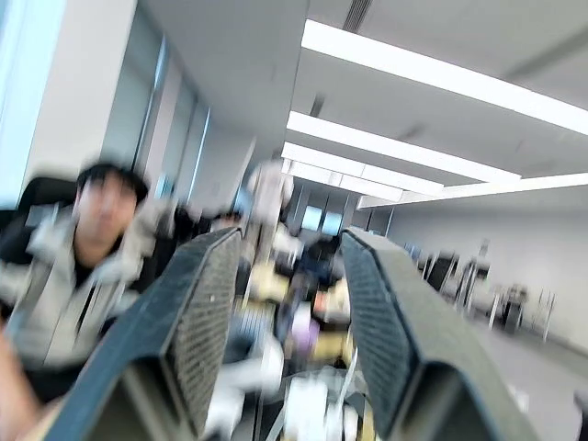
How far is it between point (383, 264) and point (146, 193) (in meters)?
1.063

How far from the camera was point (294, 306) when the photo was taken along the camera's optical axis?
104.7 cm

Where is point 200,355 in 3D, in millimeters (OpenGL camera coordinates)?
(-21, -30, -65)

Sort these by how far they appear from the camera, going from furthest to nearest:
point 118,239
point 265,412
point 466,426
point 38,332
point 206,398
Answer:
point 118,239 → point 38,332 → point 265,412 → point 206,398 → point 466,426

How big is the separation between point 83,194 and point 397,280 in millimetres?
1068

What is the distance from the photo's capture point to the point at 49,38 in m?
1.107

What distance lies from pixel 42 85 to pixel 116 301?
957 millimetres

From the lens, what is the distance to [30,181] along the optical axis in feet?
3.357

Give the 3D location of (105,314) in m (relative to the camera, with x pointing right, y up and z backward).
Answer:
(-0.614, -0.284, -0.918)

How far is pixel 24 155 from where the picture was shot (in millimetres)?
1144

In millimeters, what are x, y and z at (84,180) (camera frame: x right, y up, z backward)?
(-661, 152, -889)

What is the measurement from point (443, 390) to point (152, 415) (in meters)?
0.055

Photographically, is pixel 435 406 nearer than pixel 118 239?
Yes

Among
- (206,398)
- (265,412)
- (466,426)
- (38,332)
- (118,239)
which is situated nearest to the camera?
(466,426)

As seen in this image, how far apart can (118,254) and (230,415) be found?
69.2 centimetres

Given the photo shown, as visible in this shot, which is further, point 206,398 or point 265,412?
point 265,412

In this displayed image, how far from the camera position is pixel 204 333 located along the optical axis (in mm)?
66

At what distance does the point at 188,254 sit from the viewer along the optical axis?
7.0cm

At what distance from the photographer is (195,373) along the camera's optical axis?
63mm

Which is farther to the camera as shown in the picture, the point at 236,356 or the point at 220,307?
the point at 236,356

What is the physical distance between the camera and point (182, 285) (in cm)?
6.2

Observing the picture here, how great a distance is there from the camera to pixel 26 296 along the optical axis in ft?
2.602

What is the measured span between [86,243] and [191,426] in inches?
41.04
